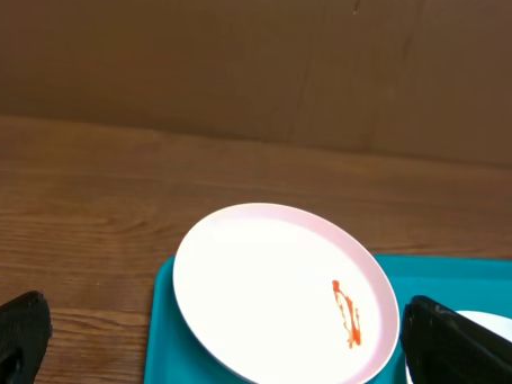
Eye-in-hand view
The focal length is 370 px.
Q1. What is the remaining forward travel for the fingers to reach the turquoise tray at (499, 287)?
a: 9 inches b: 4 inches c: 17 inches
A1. a

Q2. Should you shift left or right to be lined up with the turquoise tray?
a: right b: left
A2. a

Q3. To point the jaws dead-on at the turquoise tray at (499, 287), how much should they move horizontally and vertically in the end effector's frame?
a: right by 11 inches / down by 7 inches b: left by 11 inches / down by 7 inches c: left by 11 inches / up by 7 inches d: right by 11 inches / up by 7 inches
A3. a

